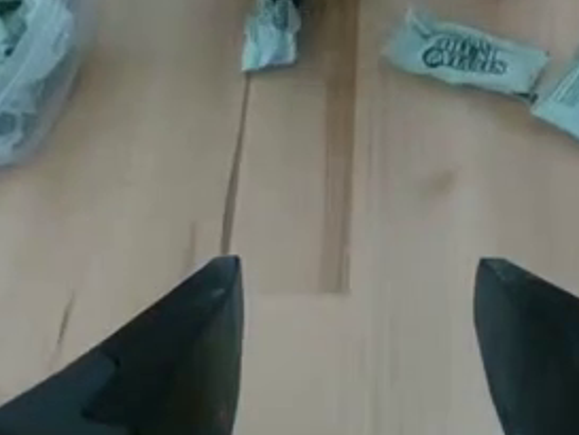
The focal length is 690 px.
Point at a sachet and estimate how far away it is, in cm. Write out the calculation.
Location: (272, 30)
Edges: (247, 24), (299, 31)
Apparent span = √((299 - 247)² + (31 - 24)²) = 52 px
Real span ≈ 2.2 cm
Distance from the camera = focal length · real span / apparent span = 690 · 2.2 / 52 = 29.2 cm
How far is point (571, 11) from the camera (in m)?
0.283
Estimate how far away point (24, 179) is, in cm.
27.4
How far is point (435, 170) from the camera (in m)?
0.255
